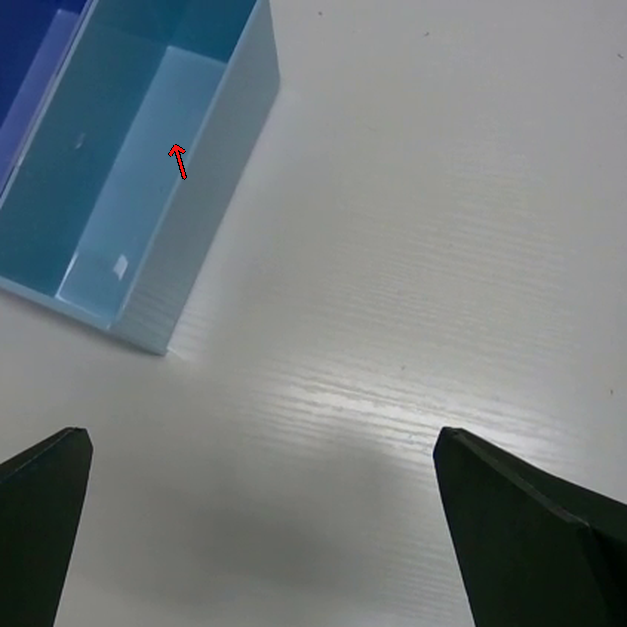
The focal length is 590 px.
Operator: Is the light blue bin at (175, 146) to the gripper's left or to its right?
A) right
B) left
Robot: B
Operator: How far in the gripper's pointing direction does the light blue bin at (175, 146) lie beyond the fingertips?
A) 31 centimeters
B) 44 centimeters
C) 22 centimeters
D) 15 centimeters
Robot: C
